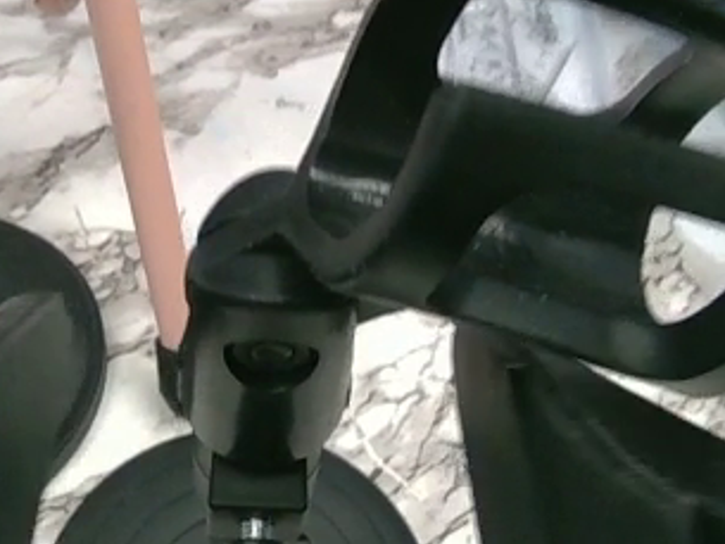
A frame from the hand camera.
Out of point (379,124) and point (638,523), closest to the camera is point (638,523).
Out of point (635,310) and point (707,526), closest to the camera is point (707,526).
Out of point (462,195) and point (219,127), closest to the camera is point (462,195).
